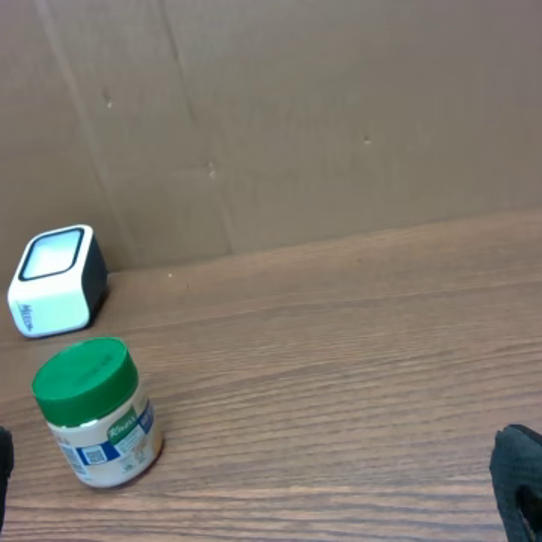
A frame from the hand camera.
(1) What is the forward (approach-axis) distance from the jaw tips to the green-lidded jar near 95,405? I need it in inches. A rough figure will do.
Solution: Still 7 in.
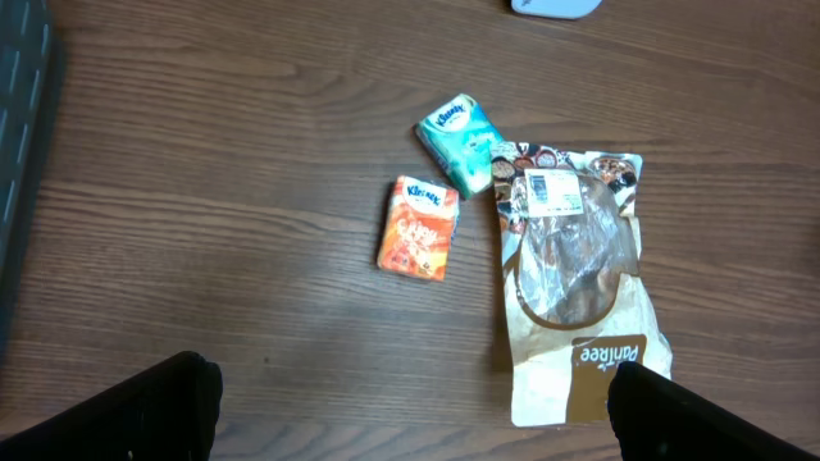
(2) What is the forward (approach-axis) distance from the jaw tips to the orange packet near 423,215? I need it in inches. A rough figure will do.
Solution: Still 9 in.
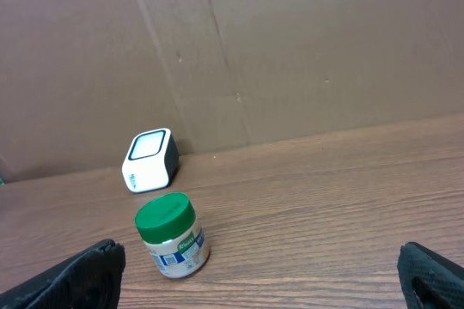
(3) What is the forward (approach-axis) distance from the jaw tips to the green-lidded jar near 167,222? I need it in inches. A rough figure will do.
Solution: Still 7 in.
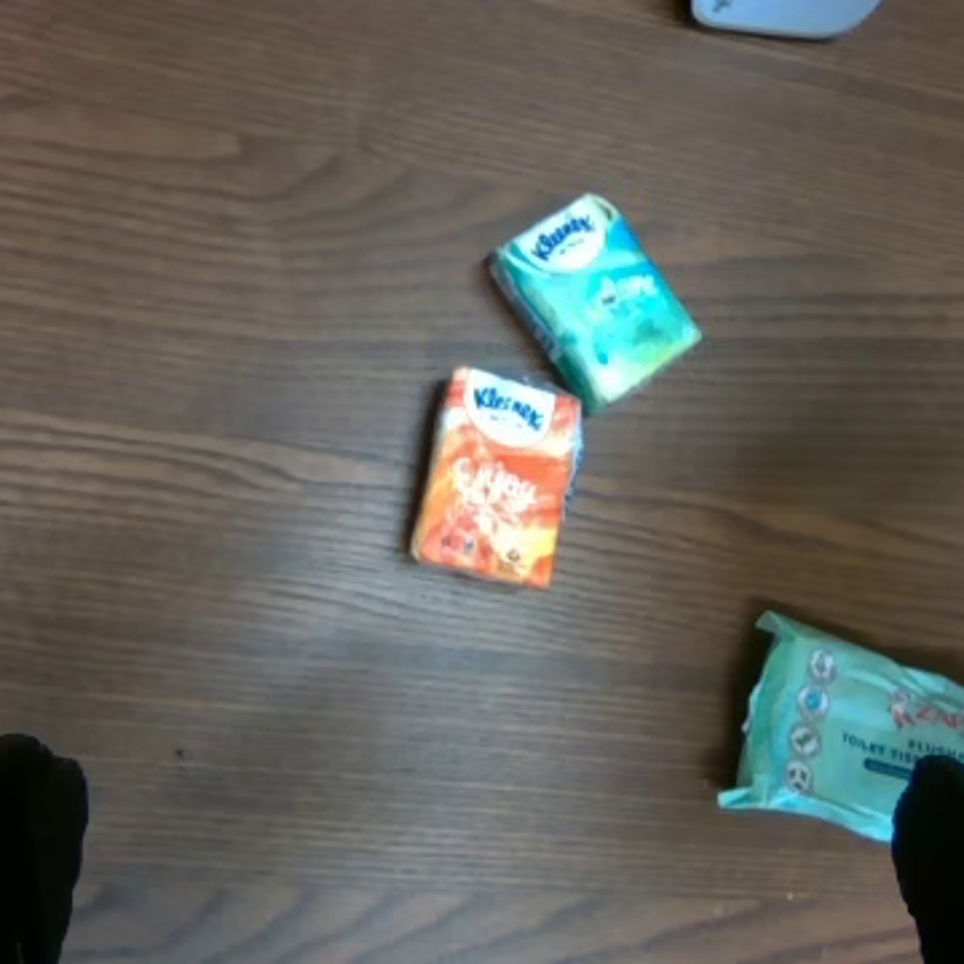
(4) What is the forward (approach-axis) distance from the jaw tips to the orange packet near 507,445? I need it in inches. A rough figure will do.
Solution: Still 9 in.
